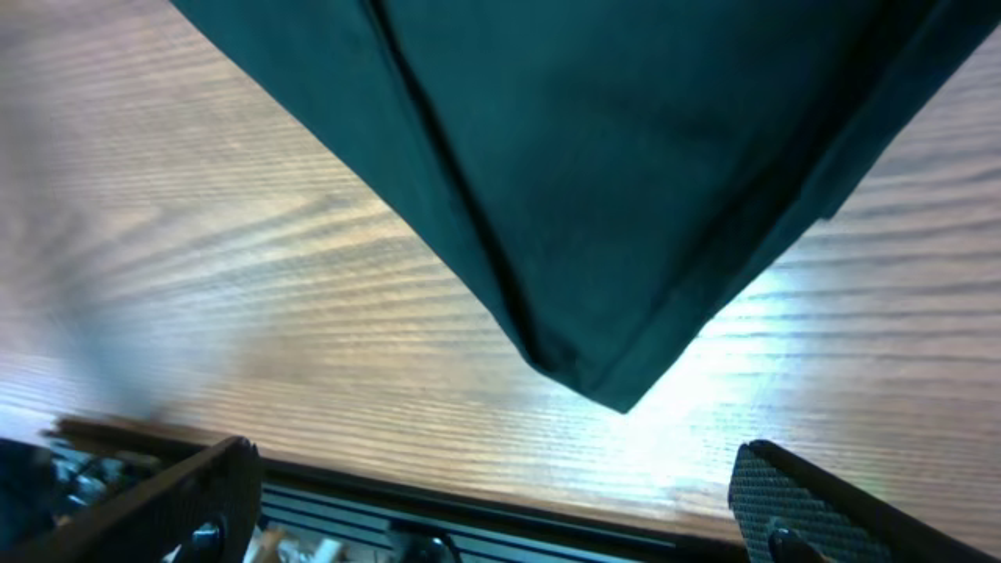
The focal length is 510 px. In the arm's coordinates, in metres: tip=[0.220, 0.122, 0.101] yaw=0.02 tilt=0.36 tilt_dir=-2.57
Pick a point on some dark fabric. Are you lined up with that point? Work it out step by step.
Dark fabric: pixel (610, 146)
Going straight down, the gripper lands at: (592, 204)
Error right in the picture ~ 0.003 m
Error up in the picture ~ 0.022 m
Picture right, in the arm's axes = (cos(yaw), sin(yaw)) = (cos(0.02), sin(0.02)) = (1.000, 0.020)
Picture up, in the arm's axes = (-sin(yaw), cos(yaw)) = (-0.020, 1.000)
Move = error right * picture right + error up * picture up = 0.003 * (1.000, 0.020) + 0.022 * (-0.020, 1.000) = (0.003, 0.022) m
Goal = tip + move = (0.220, 0.122) + (0.003, 0.022) = (0.223, 0.144) m
Length of the move = sqrt(0.003**2 + 0.022**2) = 0.022 m
Lined up (within 0.02 m)? 0.022 >= 0.02, so no
